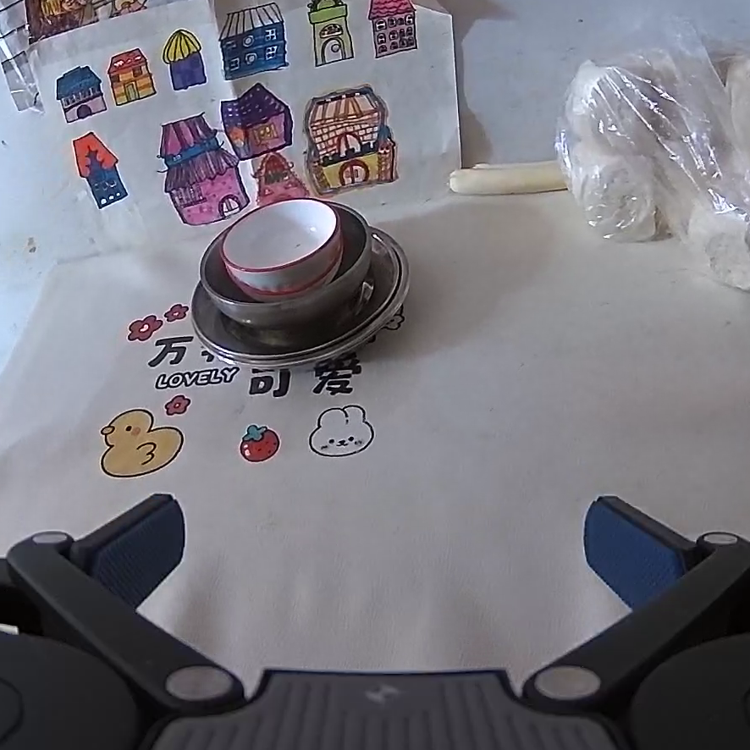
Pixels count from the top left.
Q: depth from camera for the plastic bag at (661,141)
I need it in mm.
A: 422 mm
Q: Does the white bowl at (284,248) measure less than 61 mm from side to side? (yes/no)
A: No
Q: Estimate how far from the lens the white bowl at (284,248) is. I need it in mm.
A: 434 mm
